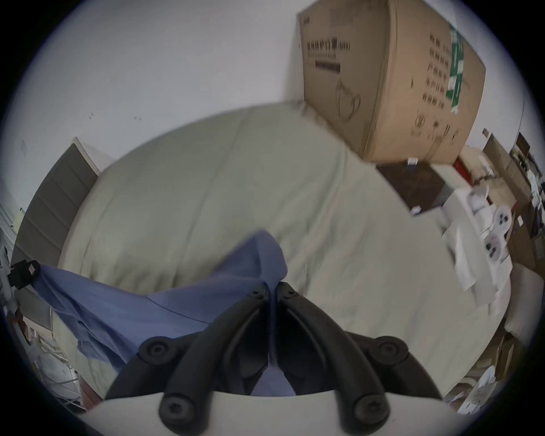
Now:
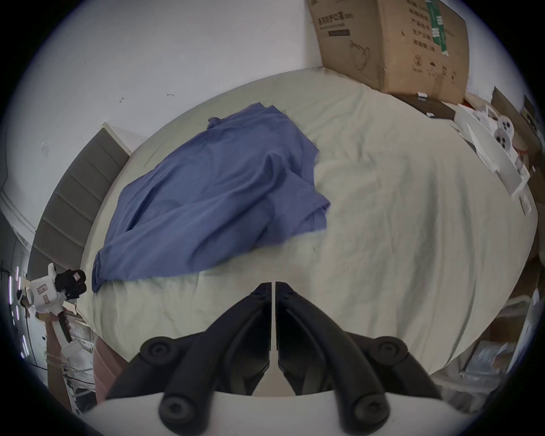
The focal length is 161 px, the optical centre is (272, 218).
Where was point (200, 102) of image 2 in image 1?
[169, 131]
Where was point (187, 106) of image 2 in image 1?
[156, 135]
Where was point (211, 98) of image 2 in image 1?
[180, 131]
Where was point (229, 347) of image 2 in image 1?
on the gripper
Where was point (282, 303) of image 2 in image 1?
on the gripper
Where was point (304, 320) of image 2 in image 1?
on the gripper
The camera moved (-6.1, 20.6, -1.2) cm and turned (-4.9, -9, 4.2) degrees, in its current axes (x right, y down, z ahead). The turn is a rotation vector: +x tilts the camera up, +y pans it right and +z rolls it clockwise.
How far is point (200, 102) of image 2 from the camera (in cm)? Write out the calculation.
Match in image 1: (169, 131)
Lens distortion: too large to triangulate
Depth ≈ 77.5 cm
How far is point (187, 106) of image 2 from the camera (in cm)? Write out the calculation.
Match in image 1: (156, 135)
Lens distortion: too large to triangulate
Depth ≈ 78.0 cm
